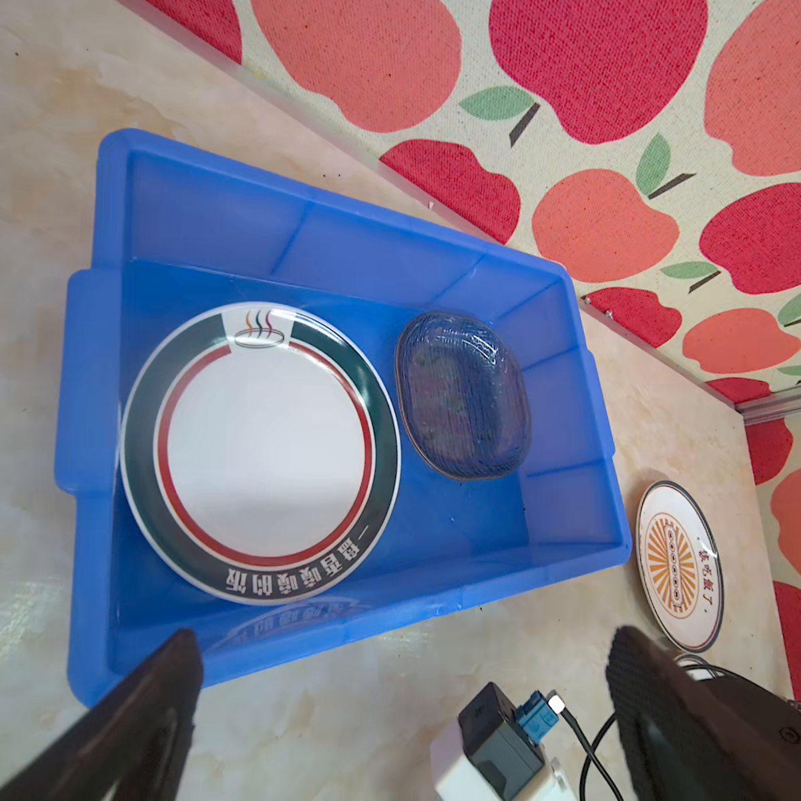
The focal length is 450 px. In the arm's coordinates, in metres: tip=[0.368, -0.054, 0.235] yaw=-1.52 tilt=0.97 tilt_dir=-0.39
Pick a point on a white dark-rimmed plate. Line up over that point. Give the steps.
White dark-rimmed plate: at (259, 440)
Spot straight below the gripper: (207, 609)
Offset right in the picture ≈ 0.015 m
Offset up in the picture ≈ 0.095 m
Picture right, in the arm's axes = (cos(yaw), sin(yaw)) = (cos(-1.52), sin(-1.52)) = (0.051, -0.999)
Picture up, in the arm's axes = (-sin(yaw), cos(yaw)) = (0.999, 0.051)
Move = offset right * picture right + offset up * picture up = 0.015 * (0.051, -0.999) + 0.095 * (0.999, 0.051) = (0.096, -0.010) m
Goal = tip + move = (0.368, -0.054) + (0.096, -0.010) = (0.464, -0.064) m
Length of the move = sqrt(0.096^2 + (-0.010)^2) = 0.097 m
Lined up already (within 0.02 m)? 0.097 >= 0.02, so no
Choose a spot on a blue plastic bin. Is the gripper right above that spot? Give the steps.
Blue plastic bin: at (214, 231)
Spot straight below the gripper: (207, 609)
Offset right in the picture ≈ -0.035 m
Offset up in the picture ≈ 0.208 m
Picture right, in the arm's axes = (cos(yaw), sin(yaw)) = (cos(-1.52), sin(-1.52)) = (0.051, -0.999)
Picture up, in the arm's axes = (-sin(yaw), cos(yaw)) = (0.999, 0.051)
Move = offset right * picture right + offset up * picture up = -0.035 * (0.051, -0.999) + 0.208 * (0.999, 0.051) = (0.206, 0.046) m
Goal = tip + move = (0.368, -0.054) + (0.206, 0.046) = (0.574, -0.008) m
Length of the move = sqrt(0.206^2 + 0.046^2) = 0.211 m
Lined up (within 0.02 m)? 0.211 >= 0.02, so no
